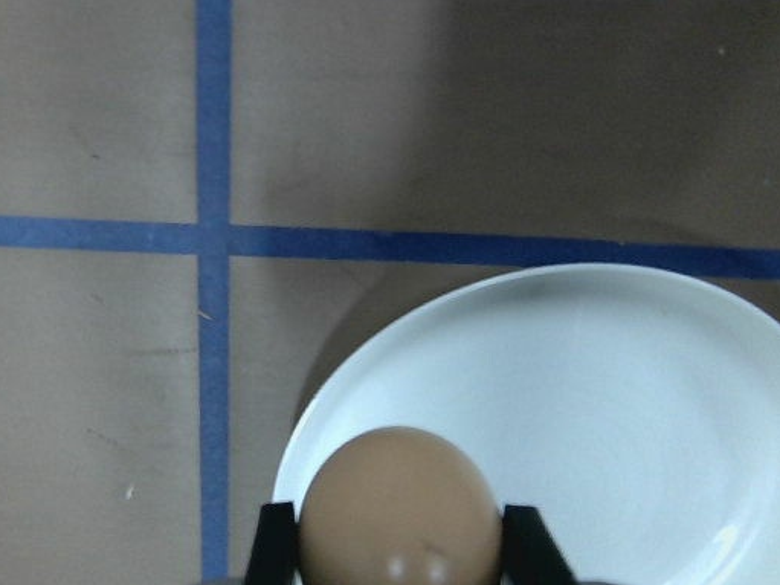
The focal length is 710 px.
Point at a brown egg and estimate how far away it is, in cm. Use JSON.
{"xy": [400, 542], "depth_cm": 12.5}
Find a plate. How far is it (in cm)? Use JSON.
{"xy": [631, 425], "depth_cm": 22.9}
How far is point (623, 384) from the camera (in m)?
0.223
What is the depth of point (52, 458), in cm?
24.4
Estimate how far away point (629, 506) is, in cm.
24.1
